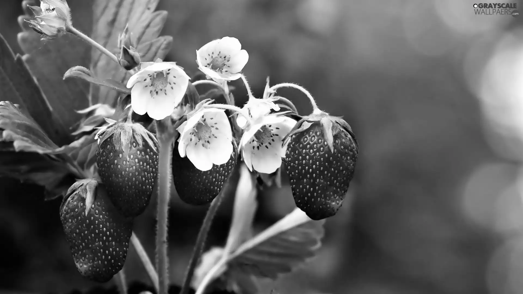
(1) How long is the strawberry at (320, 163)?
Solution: Maybe 0.031m.
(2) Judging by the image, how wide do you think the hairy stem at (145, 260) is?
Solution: It measures about 0.003m.
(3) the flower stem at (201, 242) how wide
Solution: roughly 0.003m
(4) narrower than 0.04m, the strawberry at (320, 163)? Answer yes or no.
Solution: yes
